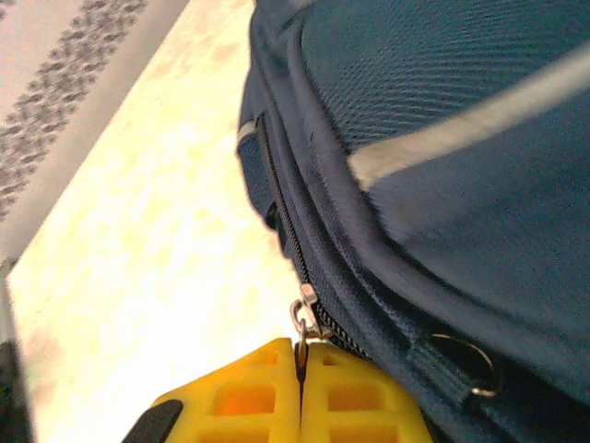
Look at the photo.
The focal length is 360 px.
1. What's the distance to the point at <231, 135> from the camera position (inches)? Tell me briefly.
The point at <231, 135> lies at roughly 14 inches from the camera.
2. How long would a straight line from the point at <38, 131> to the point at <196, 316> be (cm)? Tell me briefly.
The point at <196, 316> lies at a distance from the point at <38, 131> of about 49 centimetres.
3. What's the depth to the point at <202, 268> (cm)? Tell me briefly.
The point at <202, 268> has a depth from the camera of 30 centimetres.
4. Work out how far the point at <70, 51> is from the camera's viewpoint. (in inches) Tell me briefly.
The camera sees the point at <70, 51> at a depth of 22 inches.
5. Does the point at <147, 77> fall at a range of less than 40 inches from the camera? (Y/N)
Y
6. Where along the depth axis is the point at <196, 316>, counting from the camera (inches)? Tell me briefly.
From where the picture was taken, the point at <196, 316> is about 11 inches away.
